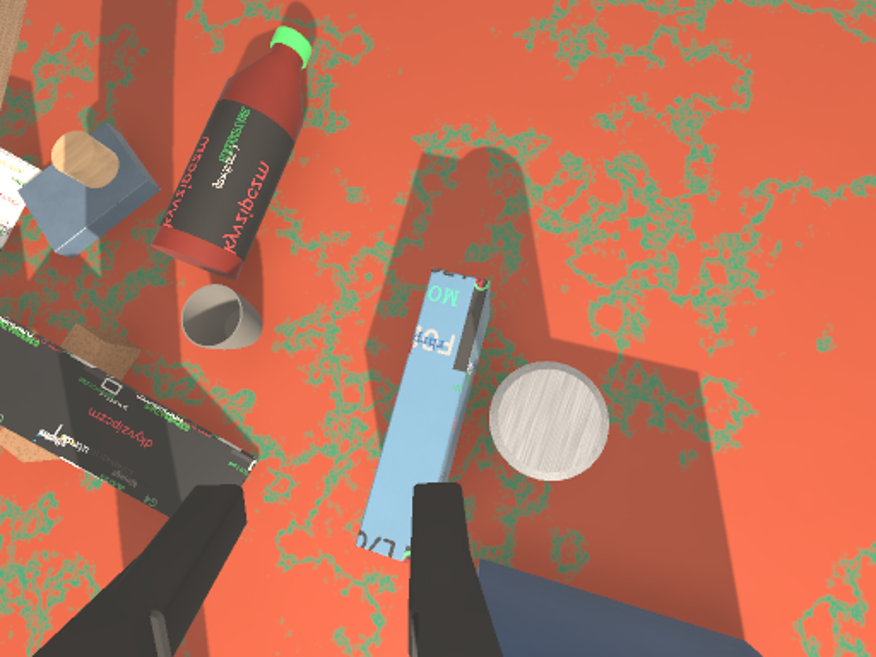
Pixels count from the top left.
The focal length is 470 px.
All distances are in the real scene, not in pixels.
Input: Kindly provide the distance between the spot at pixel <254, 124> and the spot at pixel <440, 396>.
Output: about 0.247 m
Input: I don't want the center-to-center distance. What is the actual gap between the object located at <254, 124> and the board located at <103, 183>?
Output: about 0.054 m
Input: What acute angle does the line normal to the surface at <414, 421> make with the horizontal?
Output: about 90 degrees
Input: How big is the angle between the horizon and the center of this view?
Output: about 77 degrees
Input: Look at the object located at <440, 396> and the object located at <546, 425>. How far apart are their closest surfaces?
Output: about 0.018 m
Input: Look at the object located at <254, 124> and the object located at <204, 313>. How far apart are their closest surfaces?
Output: about 0.012 m
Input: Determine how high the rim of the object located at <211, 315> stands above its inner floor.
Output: about 0.043 m
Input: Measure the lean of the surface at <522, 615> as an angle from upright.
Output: about 0 degrees
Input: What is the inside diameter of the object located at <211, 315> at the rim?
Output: about 0.044 m
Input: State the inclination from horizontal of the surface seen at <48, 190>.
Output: about 0 degrees
